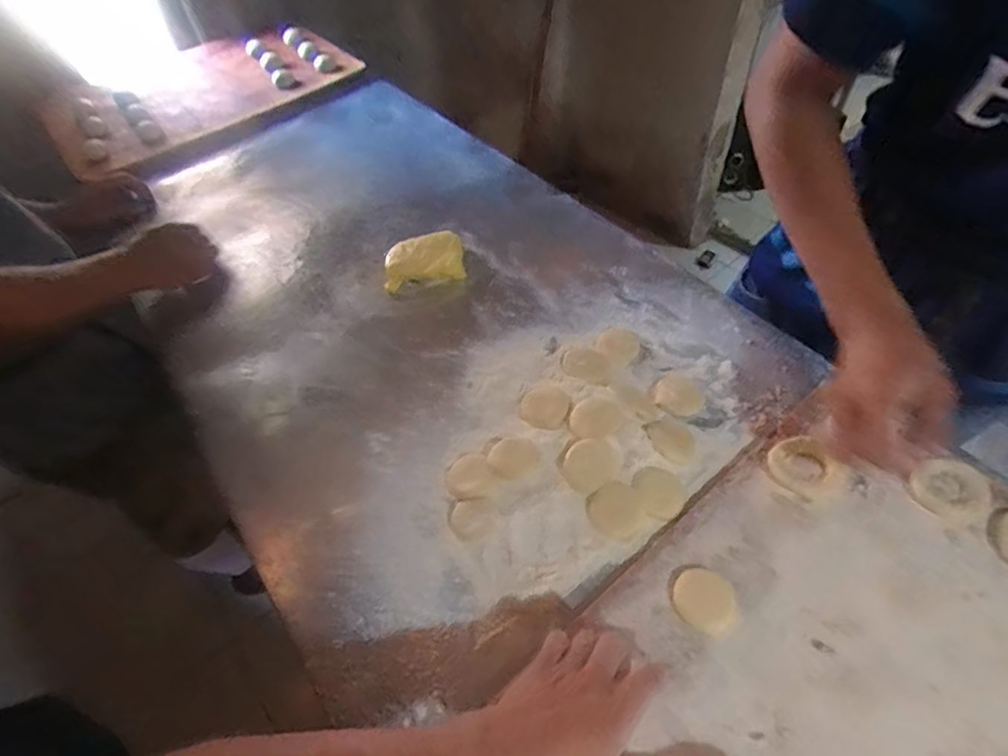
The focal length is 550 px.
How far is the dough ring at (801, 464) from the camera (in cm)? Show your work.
Endpoints: (776, 443), (830, 494)
True size ≈ 7.4 cm
Size in pixels = √((830 − 776)² + (494 − 443)²) = 74 px
Depth = focal length × true size / size in pixels = 550 × 7.4 / 74 = 55.0 cm
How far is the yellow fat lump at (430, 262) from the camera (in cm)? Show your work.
Endpoints: (384, 269), (464, 253)
True size ≈ 11.6 cm
Size in pixels = √((464 − 384)² + (269 − 253)²) = 82 px
Depth = focal length × true size / size in pixels = 550 × 11.6 / 82 = 77.8 cm
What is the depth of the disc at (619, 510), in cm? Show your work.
Endpoints: (616, 480), (616, 539)
True size ≈ 5.7 cm
Size in pixels = 539 − 480 = 59 px
Depth = focal length × true size / size in pixels = 550 × 5.7 / 59 = 53.1 cm
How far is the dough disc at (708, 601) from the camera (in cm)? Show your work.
Endpoints: (704, 567), (704, 633)
True size ≈ 5.7 cm
Size in pixels = 633 − 567 = 66 px
Depth = focal length × true size / size in pixels = 550 × 5.7 / 66 = 47.5 cm
